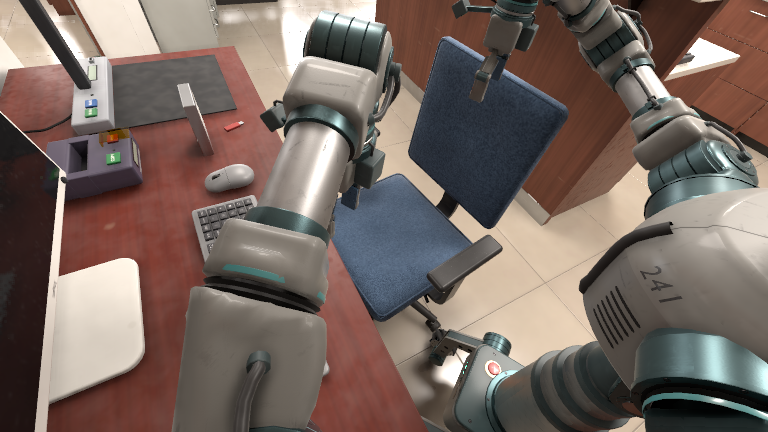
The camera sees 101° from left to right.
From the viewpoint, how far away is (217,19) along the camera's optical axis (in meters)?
2.879

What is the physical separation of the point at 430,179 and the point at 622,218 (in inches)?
46.06

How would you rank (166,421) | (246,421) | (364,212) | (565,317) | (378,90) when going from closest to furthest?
(246,421)
(378,90)
(166,421)
(364,212)
(565,317)

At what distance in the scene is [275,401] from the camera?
0.480 feet

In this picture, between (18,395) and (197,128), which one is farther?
(197,128)

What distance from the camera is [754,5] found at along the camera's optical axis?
2303 mm

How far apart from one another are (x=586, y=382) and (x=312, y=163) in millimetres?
609

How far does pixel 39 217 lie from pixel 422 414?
1191mm

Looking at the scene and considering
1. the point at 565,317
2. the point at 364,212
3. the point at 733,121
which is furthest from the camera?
the point at 733,121

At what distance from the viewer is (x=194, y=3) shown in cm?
239.6

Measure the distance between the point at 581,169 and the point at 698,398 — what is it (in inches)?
56.87

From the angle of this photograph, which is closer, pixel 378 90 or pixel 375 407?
pixel 378 90

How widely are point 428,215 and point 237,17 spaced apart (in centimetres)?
316.8

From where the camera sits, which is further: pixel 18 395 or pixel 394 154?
pixel 394 154

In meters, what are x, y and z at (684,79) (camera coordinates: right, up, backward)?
(1.219, 0.554, -1.294)

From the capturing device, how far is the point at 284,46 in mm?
2831

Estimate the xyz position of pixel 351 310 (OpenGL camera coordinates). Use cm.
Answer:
(-6.3, -18.2, -61.4)

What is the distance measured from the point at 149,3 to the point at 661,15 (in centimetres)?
299.4

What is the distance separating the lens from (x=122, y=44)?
2.348 meters

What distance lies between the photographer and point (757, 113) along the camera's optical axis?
96.46 inches

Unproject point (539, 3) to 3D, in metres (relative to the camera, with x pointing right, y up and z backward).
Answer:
(0.696, 0.951, -1.428)

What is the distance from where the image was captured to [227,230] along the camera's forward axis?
0.176 meters

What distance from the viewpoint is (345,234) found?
1.062 meters
